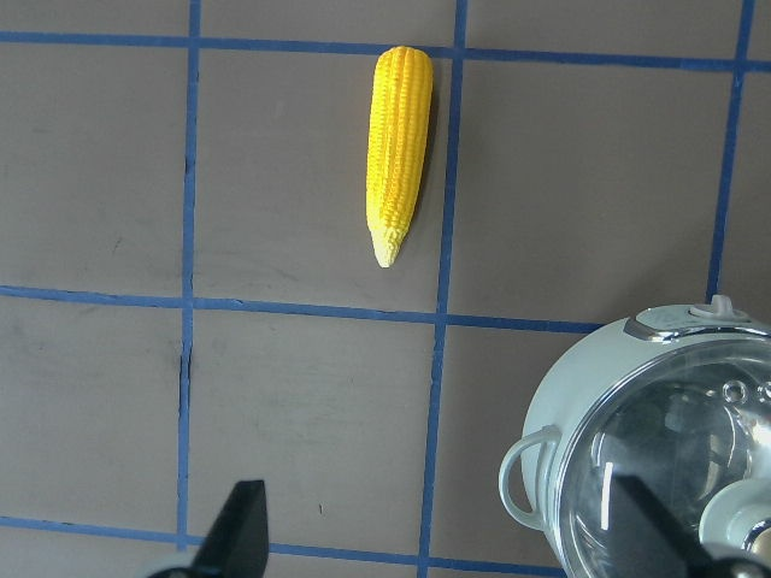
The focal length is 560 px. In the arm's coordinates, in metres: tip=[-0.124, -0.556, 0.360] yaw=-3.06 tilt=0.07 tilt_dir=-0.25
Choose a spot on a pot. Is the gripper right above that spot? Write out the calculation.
Pot: at (659, 397)
Spot straight below the gripper: (428, 320)
Offset right in the image ≈ 0.188 m
Offset up in the image ≈ -0.057 m
Image right, in the arm's axes = (cos(yaw), sin(yaw)) = (cos(-3.06), sin(-3.06)) = (-0.997, -0.082)
Image up, in the arm's axes = (-sin(yaw), cos(yaw)) = (0.082, -0.997)
Move = offset right × image right + offset up × image up = 0.188 × (-0.997, -0.082) + (-0.057) × (0.082, -0.997) = (-0.192, 0.041) m
Goal = tip + move = (-0.124, -0.556) + (-0.192, 0.041) = (-0.316, -0.515) m
Distance to move = √((-0.192)² + 0.041²) = 0.196 m
Lined up (within 0.02 m)? 0.196 ≥ 0.02, so no
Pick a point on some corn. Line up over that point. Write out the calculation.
Corn: at (402, 83)
Spot straight below the gripper: (428, 320)
Offset right in the image ≈ -0.019 m
Offset up in the image ≈ 0.203 m
Image right, in the arm's axes = (cos(yaw), sin(yaw)) = (cos(-3.06), sin(-3.06)) = (-0.997, -0.082)
Image up, in the arm's axes = (-sin(yaw), cos(yaw)) = (0.082, -0.997)
Move = offset right × image right + offset up × image up = -0.019 × (-0.997, -0.082) + 0.203 × (0.082, -0.997) = (0.036, -0.201) m
Goal = tip + move = (-0.124, -0.556) + (0.036, -0.201) = (-0.088, -0.757) m
Distance to move = √(0.036² + (-0.201)²) = 0.204 m
Already lined up (within 0.02 m)? 0.204 ≥ 0.02, so no
